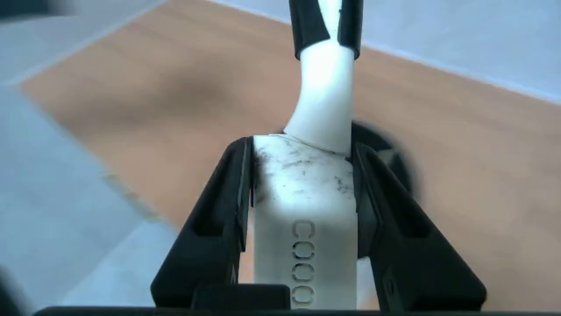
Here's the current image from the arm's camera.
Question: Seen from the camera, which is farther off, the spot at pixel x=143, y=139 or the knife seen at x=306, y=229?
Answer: spot at pixel x=143, y=139

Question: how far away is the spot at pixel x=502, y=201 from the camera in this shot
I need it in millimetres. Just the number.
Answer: 413

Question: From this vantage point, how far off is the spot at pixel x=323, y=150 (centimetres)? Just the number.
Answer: 12.6

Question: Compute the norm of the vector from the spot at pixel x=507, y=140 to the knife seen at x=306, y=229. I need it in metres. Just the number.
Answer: 0.514

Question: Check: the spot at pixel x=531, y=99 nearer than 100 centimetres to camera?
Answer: Yes.

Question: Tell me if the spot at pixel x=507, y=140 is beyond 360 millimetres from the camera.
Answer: Yes.

